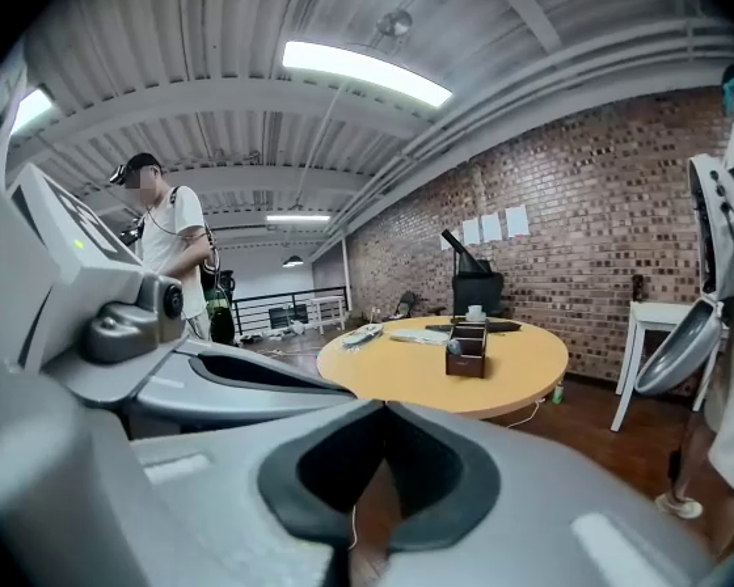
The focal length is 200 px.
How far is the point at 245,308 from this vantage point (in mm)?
4772

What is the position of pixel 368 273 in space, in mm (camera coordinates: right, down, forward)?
(41, -456, 4414)

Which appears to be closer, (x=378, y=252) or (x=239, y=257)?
(x=378, y=252)

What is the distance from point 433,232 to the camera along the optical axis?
2.626 meters

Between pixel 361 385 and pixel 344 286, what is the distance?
15.863 feet

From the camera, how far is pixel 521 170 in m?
1.438

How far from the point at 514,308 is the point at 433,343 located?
1579 millimetres

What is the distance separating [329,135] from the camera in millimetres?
2240

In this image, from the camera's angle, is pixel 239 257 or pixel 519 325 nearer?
pixel 519 325

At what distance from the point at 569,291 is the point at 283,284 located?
5933 mm

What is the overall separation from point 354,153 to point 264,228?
3.302 metres

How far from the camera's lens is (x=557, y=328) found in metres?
1.315

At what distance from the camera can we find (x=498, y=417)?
1.083 m

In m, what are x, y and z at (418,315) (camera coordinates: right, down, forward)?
(0.832, 0.348, 3.098)

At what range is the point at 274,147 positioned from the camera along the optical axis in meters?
2.305

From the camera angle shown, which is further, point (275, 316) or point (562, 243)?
point (275, 316)

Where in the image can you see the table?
[410, 370]

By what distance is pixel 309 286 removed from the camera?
18.906 ft
